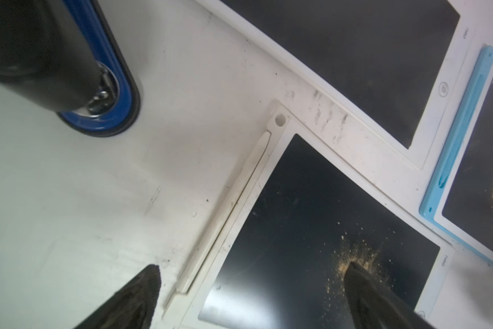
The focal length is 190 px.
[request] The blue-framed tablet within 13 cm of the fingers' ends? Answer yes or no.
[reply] no
